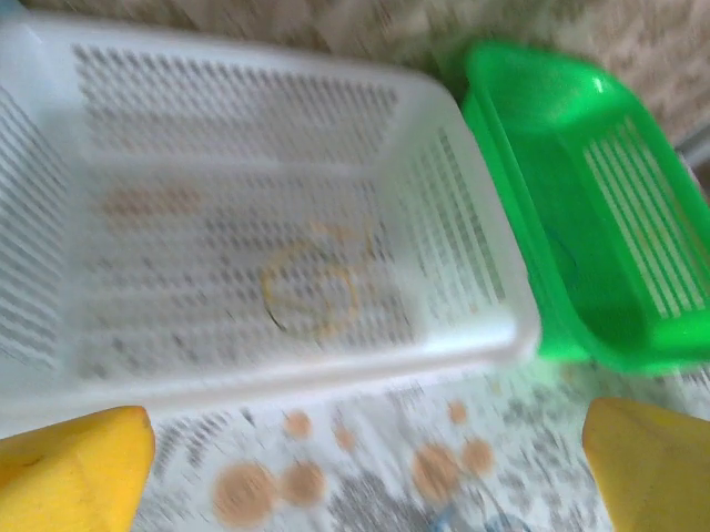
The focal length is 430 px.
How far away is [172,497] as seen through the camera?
0.27 metres

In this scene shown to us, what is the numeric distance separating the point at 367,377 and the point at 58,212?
0.25 meters

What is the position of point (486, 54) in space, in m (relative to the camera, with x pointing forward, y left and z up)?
(0.464, -0.138, 0.229)

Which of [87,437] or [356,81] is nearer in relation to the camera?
[87,437]

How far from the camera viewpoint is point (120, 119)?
0.34m

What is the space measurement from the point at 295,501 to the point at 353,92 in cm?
32.6

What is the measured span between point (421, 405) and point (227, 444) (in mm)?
156

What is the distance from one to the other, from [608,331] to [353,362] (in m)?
0.30

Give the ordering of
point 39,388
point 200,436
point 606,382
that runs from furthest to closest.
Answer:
point 606,382
point 200,436
point 39,388

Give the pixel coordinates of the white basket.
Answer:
(332, 366)

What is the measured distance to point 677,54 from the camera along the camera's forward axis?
0.58 metres

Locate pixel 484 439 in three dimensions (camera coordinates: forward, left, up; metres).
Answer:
(0.366, -0.107, -0.147)

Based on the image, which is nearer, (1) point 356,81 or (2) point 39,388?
(2) point 39,388

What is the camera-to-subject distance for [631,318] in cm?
49.0

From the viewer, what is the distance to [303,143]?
0.41 m

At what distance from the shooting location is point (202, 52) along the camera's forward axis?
12.46 inches

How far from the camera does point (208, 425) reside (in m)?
0.30

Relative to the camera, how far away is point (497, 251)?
331 millimetres
